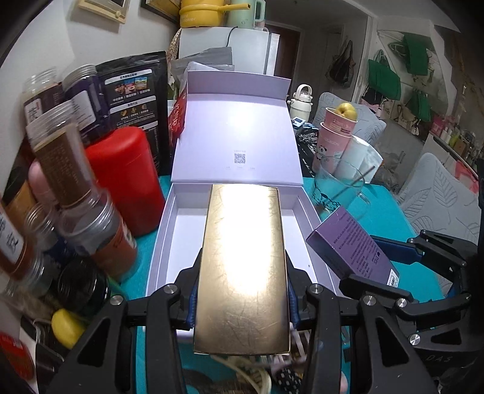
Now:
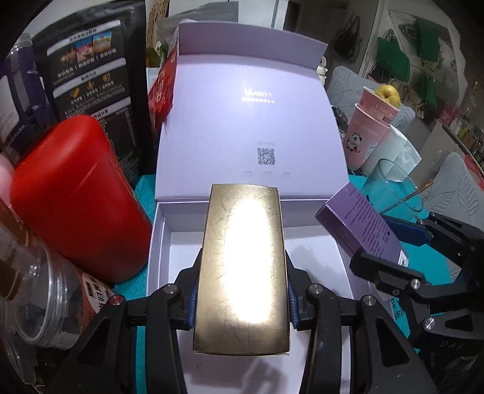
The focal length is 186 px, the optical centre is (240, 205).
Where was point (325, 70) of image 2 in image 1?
[310, 97]
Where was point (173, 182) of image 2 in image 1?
[184, 172]
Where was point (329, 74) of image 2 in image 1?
[316, 100]
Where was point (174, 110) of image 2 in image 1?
[184, 131]
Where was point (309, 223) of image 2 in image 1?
hidden
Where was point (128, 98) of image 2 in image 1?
[156, 122]
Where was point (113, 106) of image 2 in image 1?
[147, 125]
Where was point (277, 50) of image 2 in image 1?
[255, 88]
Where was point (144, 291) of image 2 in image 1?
[155, 242]
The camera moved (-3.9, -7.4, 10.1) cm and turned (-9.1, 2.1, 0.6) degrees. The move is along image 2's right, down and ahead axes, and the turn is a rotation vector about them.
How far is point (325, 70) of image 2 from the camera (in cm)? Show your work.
Match in image 1: (310, 97)
Lens distortion: too large to triangulate
Depth ≈ 51.5 cm
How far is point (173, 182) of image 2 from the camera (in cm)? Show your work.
Match in image 1: (184, 172)
Lens distortion: small
Corrected for the turn = (184, 172) rotated by (9.1, -2.1, -0.6) degrees = (173, 140)
Parallax in y = 140 - 182 = -42 px
Pixels from centre = 140 - 205 = -65 px
Depth = (focal length · move down - pixels from centre · move ahead) / parallax = (186 · (-7.4) - (-65) · 10.1) / (-42) = (-1376.4 - (-656.5)) / (-42) = -719.9 / (-42) = 17.1 cm
